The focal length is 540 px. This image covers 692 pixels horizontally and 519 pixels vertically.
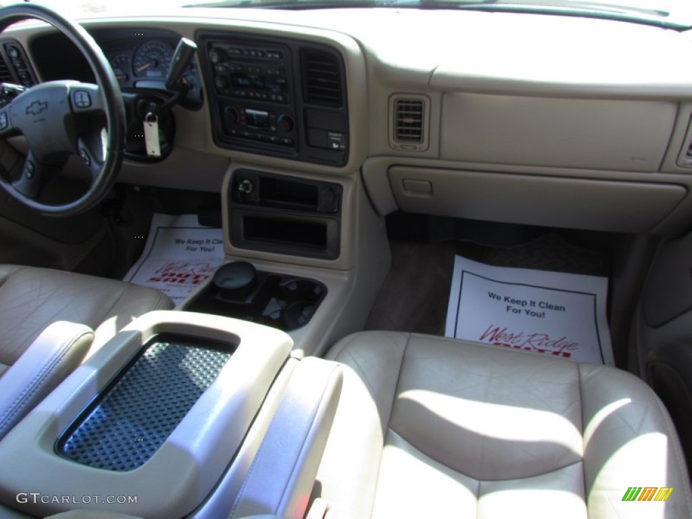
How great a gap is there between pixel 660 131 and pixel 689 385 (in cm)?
58

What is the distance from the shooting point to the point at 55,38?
1.56 metres

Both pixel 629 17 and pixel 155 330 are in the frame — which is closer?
pixel 155 330

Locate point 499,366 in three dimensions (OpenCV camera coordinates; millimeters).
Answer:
(336, 234, 1179)

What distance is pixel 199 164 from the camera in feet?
5.55

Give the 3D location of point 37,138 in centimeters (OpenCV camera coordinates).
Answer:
(-73, -29, 128)

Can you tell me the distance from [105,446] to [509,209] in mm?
1226

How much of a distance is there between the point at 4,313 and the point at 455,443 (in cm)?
115

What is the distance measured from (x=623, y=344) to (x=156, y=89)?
159cm

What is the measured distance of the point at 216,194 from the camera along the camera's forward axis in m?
2.13

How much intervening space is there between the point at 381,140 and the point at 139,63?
75 centimetres

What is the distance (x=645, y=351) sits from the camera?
151cm

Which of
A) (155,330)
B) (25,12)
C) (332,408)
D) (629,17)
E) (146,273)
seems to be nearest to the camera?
(332,408)

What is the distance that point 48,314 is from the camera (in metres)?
1.37

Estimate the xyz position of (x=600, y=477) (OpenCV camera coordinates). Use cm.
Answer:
(44, 37, 92)

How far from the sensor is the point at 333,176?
58.2 inches

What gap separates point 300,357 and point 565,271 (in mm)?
1077

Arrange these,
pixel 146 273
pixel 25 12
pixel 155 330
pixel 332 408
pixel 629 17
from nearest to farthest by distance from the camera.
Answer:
1. pixel 332 408
2. pixel 155 330
3. pixel 25 12
4. pixel 629 17
5. pixel 146 273

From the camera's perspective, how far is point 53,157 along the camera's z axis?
1.31 metres

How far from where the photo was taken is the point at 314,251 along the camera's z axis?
154cm

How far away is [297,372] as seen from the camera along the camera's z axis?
2.83 feet

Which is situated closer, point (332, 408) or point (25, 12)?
point (332, 408)

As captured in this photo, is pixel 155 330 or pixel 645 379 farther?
pixel 645 379
